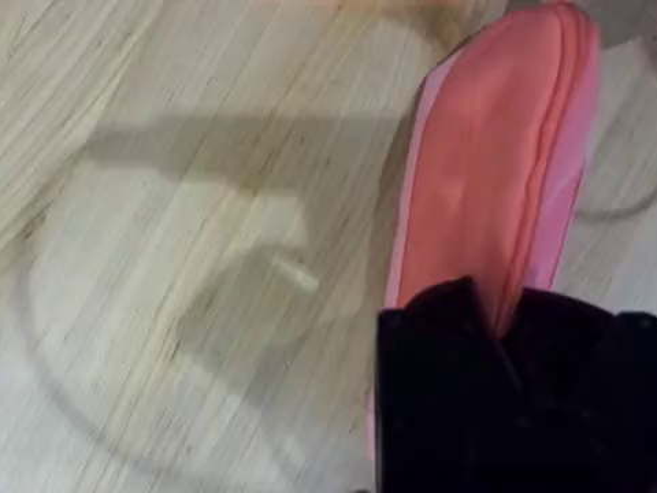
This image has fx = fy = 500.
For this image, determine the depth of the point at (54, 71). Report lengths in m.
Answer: 0.243 m.
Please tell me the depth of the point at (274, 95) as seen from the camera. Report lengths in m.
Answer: 0.251 m.
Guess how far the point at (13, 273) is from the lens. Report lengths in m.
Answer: 0.246 m.
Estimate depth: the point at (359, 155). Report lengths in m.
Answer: 0.256 m.
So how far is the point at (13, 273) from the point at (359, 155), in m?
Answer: 0.174 m.
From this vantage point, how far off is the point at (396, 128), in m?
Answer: 0.256 m.
